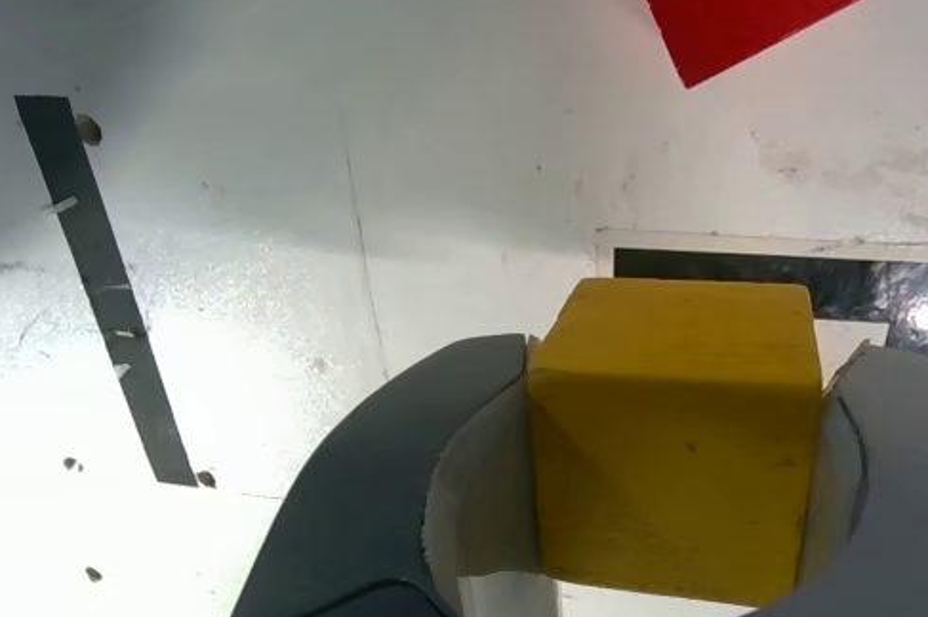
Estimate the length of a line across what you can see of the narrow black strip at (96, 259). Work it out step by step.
Actual span ≈ 14.8 cm
Endpoints: (40, 97), (174, 482)
Span in pixels = √((174 - 40)² + (482 - 97)²) = 408 px
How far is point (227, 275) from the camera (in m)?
0.250
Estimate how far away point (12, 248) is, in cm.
26.4
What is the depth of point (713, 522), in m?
0.108
